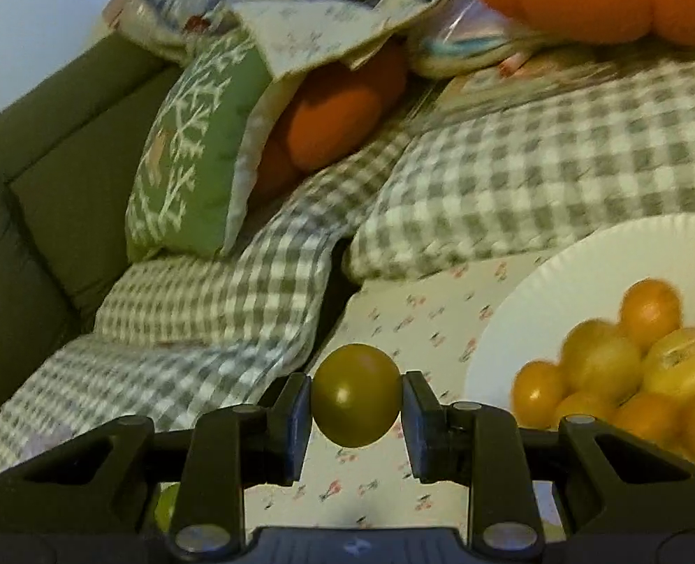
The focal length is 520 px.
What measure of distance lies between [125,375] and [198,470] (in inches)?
19.85

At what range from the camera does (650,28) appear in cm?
35.4

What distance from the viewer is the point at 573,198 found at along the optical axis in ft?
1.20

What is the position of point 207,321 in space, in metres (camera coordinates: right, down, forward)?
(-0.155, 0.044, 0.560)

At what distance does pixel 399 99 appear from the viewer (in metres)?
0.67

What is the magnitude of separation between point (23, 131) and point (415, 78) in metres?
0.71

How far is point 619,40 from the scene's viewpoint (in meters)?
0.38

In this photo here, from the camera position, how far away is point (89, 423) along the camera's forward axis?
18.42 inches

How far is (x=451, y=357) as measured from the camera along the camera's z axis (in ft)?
1.23

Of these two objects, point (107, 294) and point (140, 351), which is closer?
point (140, 351)

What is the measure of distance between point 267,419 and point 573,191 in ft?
1.10

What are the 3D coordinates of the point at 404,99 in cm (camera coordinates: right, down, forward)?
(8.1, -25.9, 70.4)

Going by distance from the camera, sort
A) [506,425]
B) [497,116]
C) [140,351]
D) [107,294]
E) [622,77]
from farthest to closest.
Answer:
[107,294]
[140,351]
[497,116]
[622,77]
[506,425]

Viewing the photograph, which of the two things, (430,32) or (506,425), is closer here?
(506,425)

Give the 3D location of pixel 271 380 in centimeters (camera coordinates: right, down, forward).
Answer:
(-6.3, 8.2, 42.2)

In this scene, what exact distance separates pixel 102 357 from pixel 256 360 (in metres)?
0.32

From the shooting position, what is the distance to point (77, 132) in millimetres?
850

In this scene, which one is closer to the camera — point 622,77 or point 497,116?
point 622,77

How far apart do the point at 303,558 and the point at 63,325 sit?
0.86 metres

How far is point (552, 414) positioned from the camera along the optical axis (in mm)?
246

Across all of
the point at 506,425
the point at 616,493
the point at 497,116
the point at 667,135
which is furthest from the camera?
the point at 497,116

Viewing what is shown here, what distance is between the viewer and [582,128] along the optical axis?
37.7 centimetres

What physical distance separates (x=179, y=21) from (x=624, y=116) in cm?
82.7
